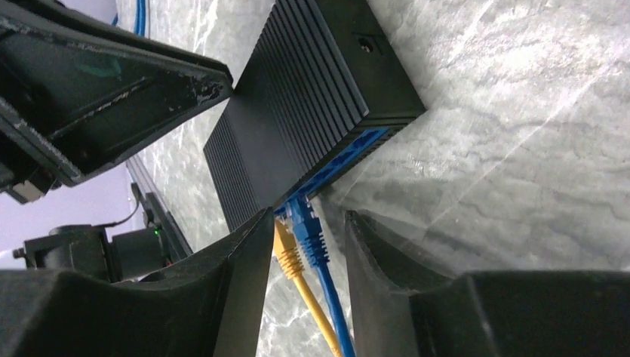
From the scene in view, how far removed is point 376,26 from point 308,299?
0.434 feet

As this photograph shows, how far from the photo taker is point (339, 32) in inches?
4.22

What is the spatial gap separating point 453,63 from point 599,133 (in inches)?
1.74

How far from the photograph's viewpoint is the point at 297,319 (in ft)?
0.692

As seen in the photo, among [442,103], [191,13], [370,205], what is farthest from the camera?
[191,13]

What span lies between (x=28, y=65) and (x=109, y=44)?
3.1cm

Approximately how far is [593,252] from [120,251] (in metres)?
0.454

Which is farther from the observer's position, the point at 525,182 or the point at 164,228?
the point at 164,228

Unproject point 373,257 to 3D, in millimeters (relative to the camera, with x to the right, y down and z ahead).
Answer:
(16, 21, 89)

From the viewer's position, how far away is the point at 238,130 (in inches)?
6.85

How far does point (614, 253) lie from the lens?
0.078m

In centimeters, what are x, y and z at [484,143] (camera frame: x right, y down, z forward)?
(5.2, -1.1, 9.9)

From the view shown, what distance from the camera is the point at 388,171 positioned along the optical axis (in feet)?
0.430

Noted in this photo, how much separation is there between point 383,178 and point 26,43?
0.150 metres

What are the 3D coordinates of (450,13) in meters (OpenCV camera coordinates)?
(0.043, -0.052, 0.101)

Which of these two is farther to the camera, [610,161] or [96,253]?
[96,253]

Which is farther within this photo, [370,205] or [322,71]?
[370,205]

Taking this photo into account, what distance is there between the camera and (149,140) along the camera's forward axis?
0.160 metres

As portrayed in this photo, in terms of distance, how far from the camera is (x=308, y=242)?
15.4cm

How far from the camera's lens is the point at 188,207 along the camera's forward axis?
36.9cm

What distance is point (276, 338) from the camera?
24.1 centimetres

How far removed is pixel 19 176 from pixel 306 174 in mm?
119

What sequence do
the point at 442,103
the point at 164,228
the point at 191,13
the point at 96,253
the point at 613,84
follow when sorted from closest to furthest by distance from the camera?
the point at 613,84 → the point at 442,103 → the point at 191,13 → the point at 96,253 → the point at 164,228
